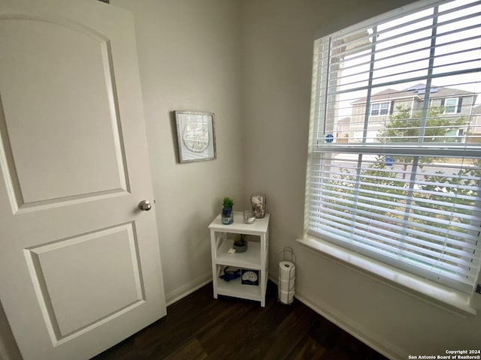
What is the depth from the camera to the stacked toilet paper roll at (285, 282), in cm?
151.9
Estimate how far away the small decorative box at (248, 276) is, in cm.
163.0
